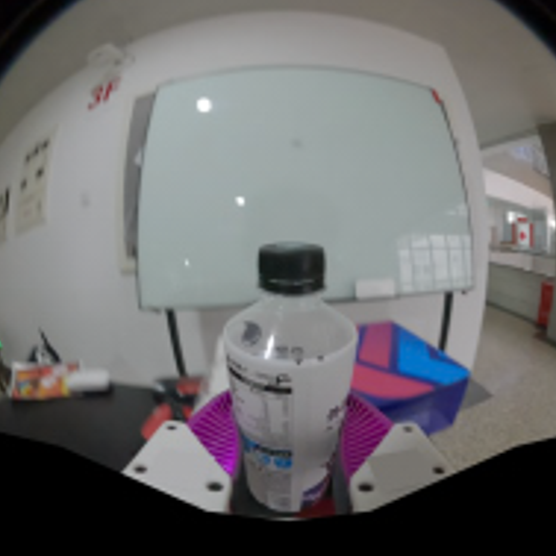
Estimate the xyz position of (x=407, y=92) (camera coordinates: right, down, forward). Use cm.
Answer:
(52.5, -78.5, 74.9)

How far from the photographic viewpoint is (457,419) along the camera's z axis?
3.666 ft

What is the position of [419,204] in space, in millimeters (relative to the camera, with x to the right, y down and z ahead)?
(481, -258, 764)

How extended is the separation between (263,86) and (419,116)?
0.62 m

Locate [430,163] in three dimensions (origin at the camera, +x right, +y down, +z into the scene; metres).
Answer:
(0.560, -0.434, 0.760)

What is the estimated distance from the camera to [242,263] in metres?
0.77

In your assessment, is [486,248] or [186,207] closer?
[186,207]

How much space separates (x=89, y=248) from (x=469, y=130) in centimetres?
241.6

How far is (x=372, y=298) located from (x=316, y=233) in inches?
10.13

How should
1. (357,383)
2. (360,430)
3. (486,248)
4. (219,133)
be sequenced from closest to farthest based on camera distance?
(360,430) → (357,383) → (219,133) → (486,248)

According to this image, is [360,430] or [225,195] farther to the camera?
[225,195]

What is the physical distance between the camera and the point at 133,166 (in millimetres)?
1089

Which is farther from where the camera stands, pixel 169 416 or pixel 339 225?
pixel 339 225

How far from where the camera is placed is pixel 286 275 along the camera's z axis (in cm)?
9.5

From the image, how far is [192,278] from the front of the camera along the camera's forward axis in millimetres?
770

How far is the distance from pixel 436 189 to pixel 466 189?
0.17 metres

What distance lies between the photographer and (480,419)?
3.373ft

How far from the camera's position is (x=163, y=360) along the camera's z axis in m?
1.28

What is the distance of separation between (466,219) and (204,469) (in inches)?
41.88

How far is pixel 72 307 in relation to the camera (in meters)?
1.23

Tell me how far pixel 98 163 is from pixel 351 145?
135.4 centimetres

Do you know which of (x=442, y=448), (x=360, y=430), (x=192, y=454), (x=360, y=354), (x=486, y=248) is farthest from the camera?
(x=486, y=248)

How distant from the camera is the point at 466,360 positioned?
4.406ft
